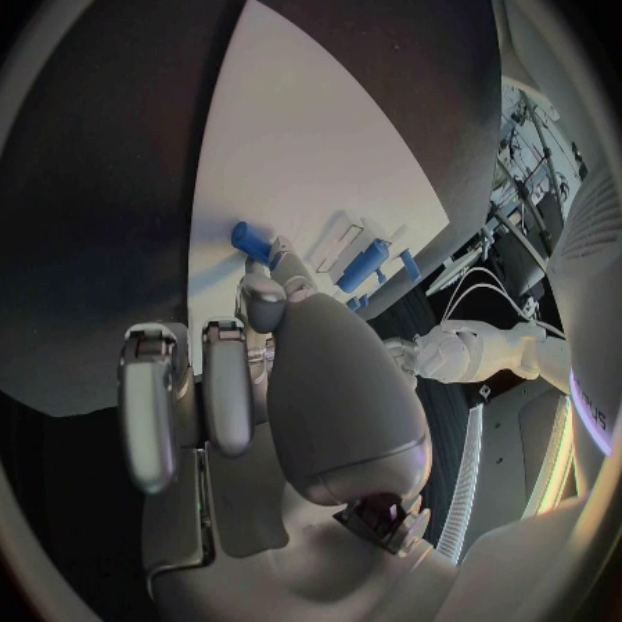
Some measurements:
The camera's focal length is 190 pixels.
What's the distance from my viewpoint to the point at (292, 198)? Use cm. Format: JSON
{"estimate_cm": 11.0}
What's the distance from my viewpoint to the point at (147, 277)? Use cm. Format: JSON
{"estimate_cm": 9.6}
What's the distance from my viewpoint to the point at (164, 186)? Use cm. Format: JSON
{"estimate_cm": 6.5}
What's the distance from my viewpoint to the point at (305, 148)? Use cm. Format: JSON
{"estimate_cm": 8.5}
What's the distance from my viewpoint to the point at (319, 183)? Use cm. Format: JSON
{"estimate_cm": 10.9}
